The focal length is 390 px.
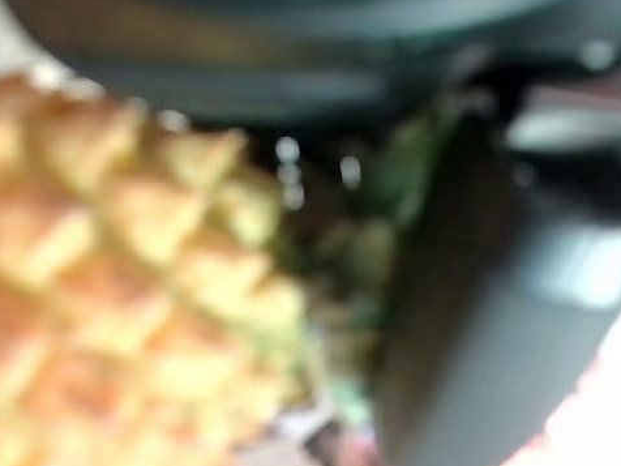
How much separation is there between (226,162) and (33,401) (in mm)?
51

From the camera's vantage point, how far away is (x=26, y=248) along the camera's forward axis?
6.7cm

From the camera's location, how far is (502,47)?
56 millimetres

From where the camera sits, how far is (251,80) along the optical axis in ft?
0.219

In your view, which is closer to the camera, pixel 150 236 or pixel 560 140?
pixel 560 140

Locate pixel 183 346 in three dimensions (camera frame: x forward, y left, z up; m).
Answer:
(0.075, 0.023, -0.021)

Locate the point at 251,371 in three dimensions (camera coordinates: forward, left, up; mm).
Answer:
(83, 12, -29)

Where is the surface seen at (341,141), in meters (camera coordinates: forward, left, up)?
(0.086, -0.007, 0.019)

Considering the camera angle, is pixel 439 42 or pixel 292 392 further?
pixel 292 392

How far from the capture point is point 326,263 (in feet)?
0.284

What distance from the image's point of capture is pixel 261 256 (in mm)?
80

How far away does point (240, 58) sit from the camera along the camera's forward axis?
0.064m

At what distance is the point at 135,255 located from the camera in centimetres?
7.2

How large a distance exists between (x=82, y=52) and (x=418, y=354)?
0.233 ft

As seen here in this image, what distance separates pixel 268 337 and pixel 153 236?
1.18 inches

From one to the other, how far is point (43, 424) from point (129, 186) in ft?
0.139

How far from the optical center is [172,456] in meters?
0.081

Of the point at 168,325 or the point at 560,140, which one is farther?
the point at 168,325

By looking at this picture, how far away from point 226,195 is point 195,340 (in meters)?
0.028

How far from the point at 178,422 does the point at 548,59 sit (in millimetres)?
89

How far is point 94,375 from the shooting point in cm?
7.0
